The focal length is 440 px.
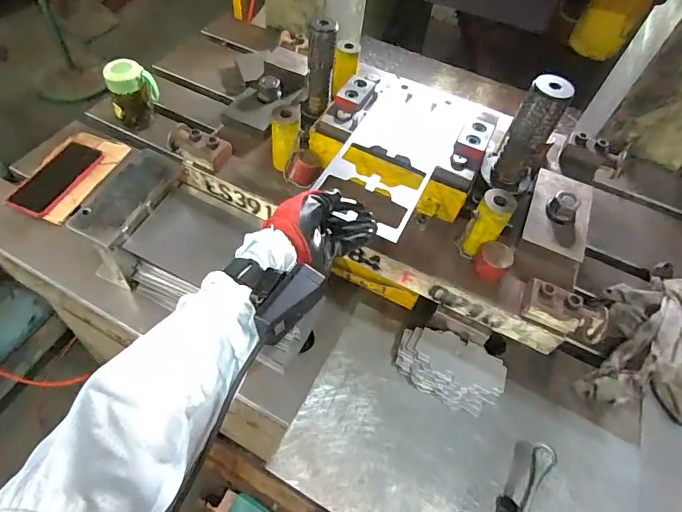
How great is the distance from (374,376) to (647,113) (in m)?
0.764

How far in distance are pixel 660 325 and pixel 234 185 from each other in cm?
65.9

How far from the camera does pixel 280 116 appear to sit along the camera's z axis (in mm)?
599

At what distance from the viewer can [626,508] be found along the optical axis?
0.591m

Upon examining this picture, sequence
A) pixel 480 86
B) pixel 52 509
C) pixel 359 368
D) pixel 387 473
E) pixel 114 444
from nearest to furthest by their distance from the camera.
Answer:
pixel 52 509, pixel 114 444, pixel 387 473, pixel 359 368, pixel 480 86

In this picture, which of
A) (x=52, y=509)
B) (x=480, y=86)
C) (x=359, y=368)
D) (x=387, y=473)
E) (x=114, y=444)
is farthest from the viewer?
(x=480, y=86)

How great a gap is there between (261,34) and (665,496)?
120.3cm

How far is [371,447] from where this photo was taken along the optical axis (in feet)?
1.954

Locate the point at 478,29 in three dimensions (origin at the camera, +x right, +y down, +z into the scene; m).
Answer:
(0.683, -1.138, 2.143)

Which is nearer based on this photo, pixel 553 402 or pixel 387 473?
pixel 387 473

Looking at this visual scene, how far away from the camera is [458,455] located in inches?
23.95

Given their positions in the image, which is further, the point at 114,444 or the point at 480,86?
the point at 480,86

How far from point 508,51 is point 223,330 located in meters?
2.183

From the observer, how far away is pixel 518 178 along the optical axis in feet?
2.027

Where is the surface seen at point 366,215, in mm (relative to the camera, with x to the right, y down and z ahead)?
(28, -49, 514)

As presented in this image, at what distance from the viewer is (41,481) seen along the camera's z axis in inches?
9.58

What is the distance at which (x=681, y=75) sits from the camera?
0.813 metres

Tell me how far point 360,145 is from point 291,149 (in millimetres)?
106

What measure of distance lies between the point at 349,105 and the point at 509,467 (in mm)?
522

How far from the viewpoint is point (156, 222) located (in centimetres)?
62.2

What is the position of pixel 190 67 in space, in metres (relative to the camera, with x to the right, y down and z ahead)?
(-0.355, -0.442, 0.984)

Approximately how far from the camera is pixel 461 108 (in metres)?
0.646

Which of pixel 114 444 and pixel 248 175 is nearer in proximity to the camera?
pixel 114 444
